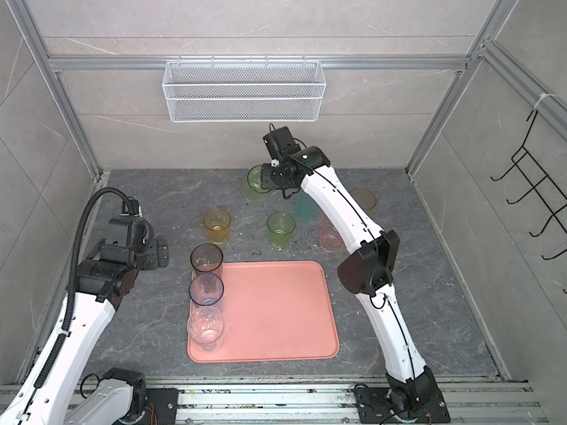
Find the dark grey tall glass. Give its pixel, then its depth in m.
(204, 255), 0.851 m
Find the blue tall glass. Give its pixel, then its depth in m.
(205, 290), 0.860 m
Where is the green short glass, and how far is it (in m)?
(280, 228), 1.047 m
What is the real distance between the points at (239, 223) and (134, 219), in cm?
54.3
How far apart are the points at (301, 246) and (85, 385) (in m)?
0.671
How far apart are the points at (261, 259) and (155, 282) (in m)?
0.316
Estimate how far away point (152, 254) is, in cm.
69.2
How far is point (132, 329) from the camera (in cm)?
86.4
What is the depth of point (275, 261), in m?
1.004
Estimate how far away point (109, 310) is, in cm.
49.5
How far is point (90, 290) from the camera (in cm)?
49.1
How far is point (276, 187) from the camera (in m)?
0.868
